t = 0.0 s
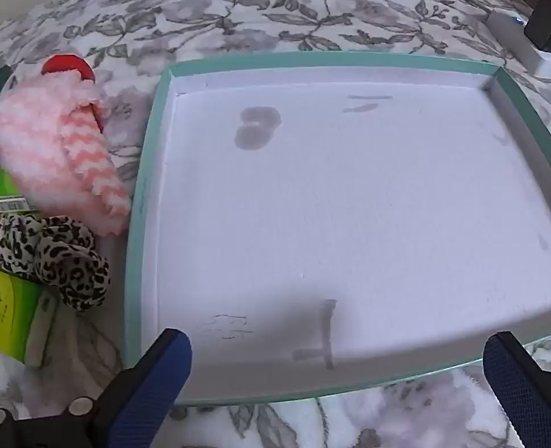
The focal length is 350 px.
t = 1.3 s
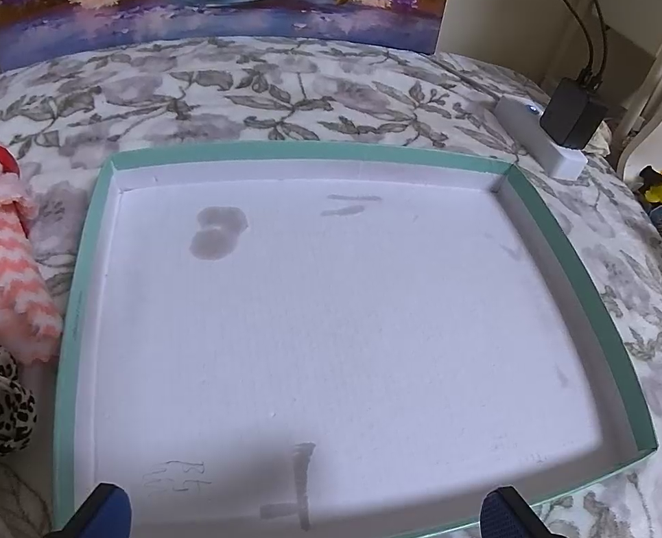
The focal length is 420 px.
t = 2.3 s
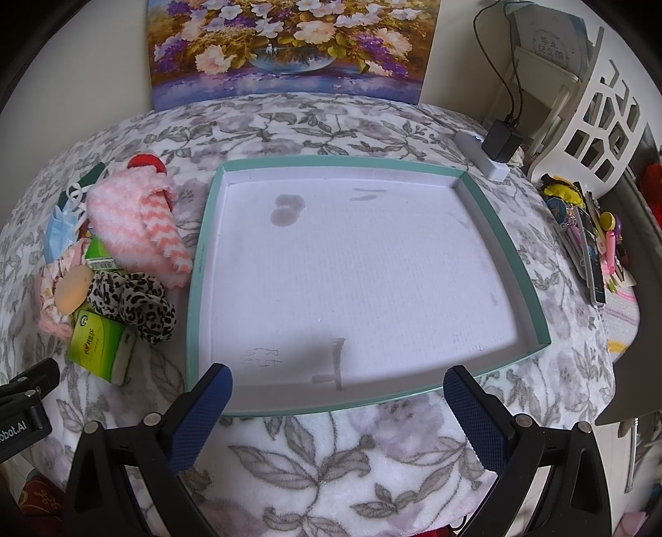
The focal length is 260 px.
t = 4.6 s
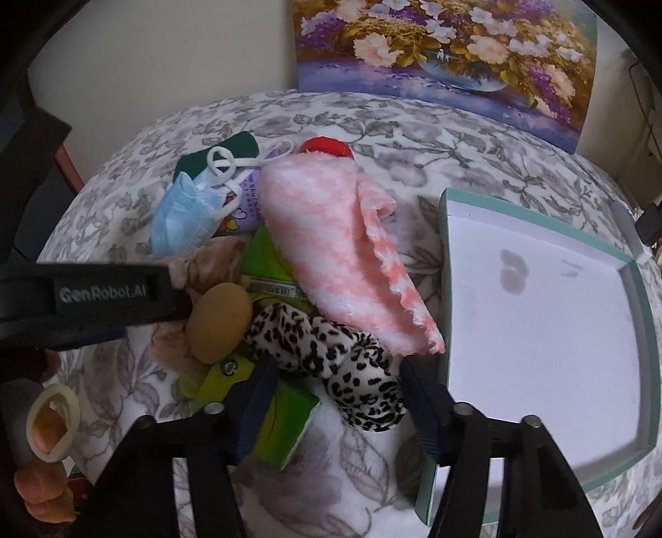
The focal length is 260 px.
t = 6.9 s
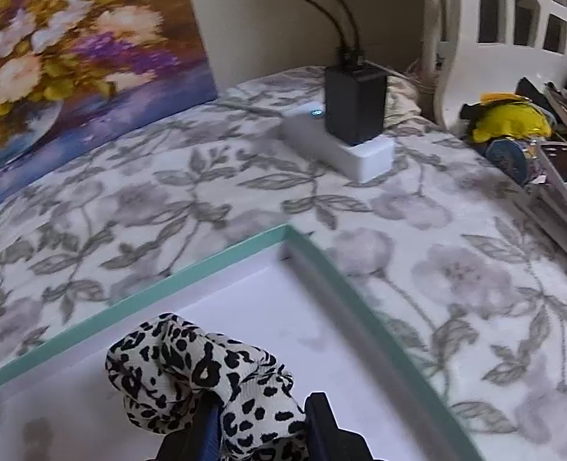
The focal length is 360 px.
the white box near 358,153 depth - 0.304 meters
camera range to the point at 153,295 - 0.213 meters
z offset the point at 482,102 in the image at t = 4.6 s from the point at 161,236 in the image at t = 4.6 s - 0.150 meters
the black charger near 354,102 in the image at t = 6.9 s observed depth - 0.277 meters
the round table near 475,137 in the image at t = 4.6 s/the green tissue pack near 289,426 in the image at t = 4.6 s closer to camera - The green tissue pack
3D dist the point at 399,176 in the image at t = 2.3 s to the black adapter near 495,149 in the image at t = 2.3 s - 0.204 meters
